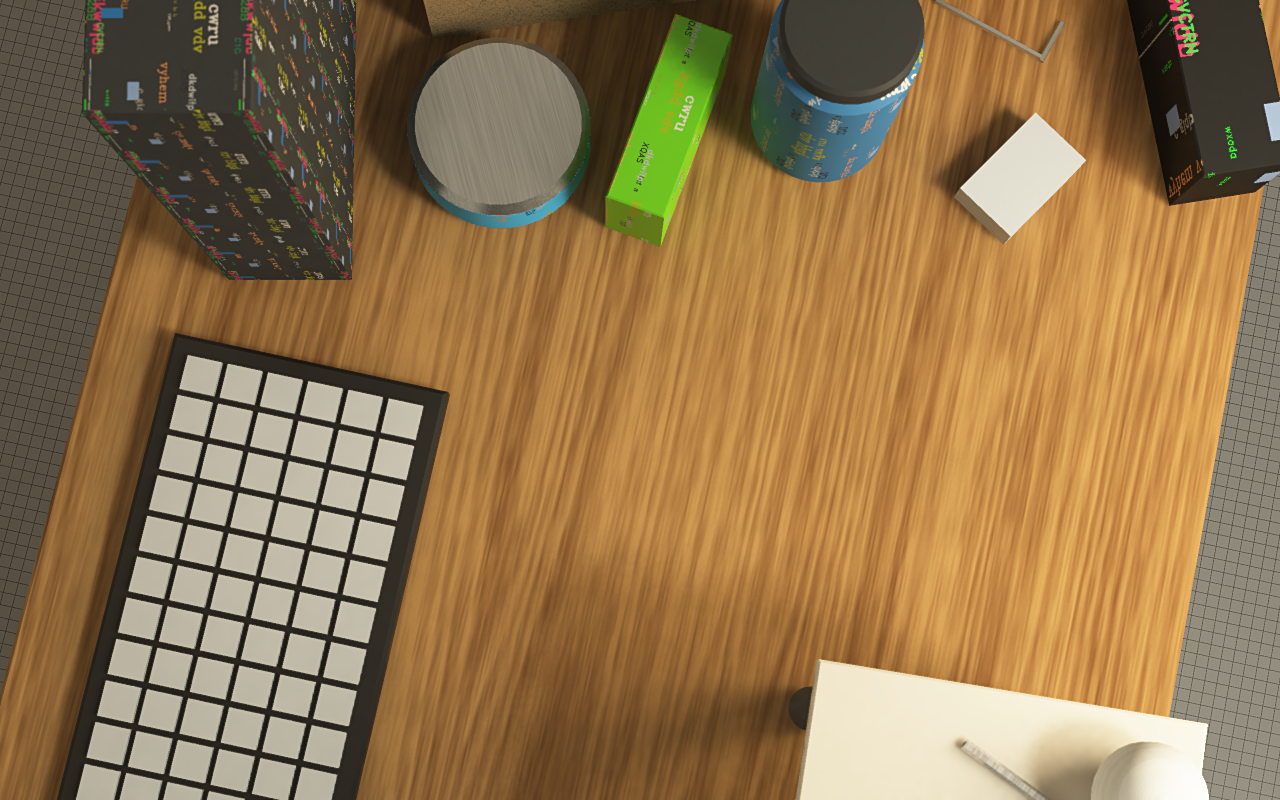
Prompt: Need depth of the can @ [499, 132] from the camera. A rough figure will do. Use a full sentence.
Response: The z-distance from the camera to the can @ [499, 132] is 95 centimetres.

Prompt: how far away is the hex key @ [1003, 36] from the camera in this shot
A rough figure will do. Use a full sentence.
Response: The hex key @ [1003, 36] is at a depth of 99 centimetres.

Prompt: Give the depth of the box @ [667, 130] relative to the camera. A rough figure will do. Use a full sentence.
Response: The distance between the lens and the box @ [667, 130] is 92 centimetres.

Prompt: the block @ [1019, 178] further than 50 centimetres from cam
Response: yes

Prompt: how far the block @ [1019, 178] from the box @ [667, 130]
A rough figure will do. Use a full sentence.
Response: Taking depth into account, the block @ [1019, 178] and the box @ [667, 130] are 17 centimetres apart.

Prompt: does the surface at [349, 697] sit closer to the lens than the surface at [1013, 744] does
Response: no

